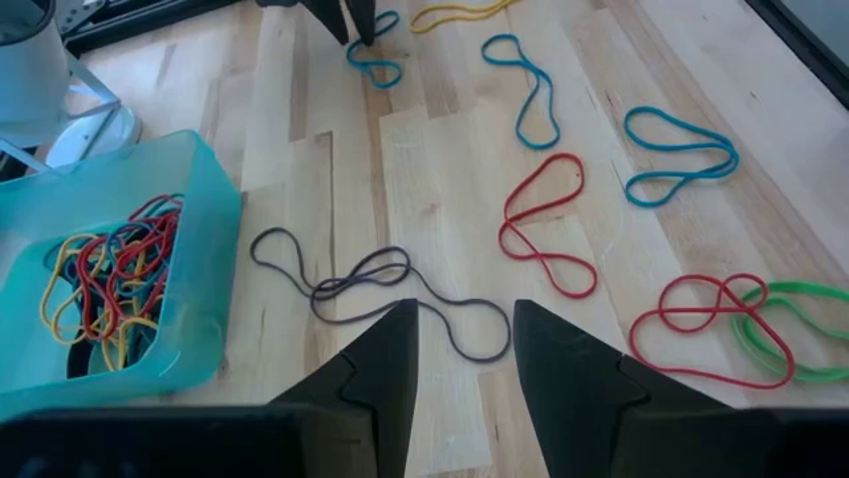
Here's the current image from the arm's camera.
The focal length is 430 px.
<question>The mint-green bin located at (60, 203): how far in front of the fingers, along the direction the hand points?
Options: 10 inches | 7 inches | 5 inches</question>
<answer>10 inches</answer>
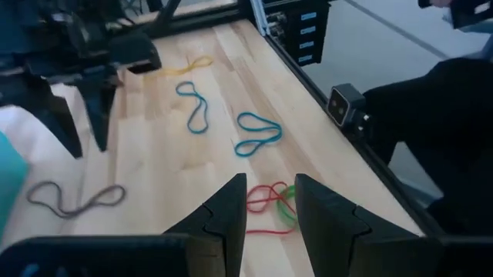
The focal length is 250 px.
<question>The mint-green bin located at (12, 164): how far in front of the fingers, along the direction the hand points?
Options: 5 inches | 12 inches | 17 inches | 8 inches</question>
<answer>8 inches</answer>
